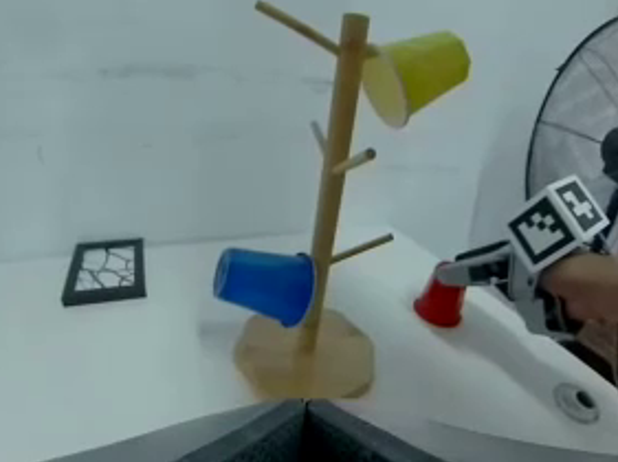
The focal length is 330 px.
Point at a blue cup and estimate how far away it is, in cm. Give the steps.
Location: (271, 284)
Endpoints: (213, 283), (312, 291)
Size in pixels = sqrt((312 - 213)^2 + (291 - 283)^2) = 99 px
Real size: about 8.7 cm
Distance = focal length * real size / size in pixels = 330 * 8.7 / 99 = 29.0 cm
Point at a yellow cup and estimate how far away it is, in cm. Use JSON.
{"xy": [407, 73], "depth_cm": 22.6}
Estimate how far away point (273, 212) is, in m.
0.626
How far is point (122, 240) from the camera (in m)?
0.525
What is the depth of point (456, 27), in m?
0.605
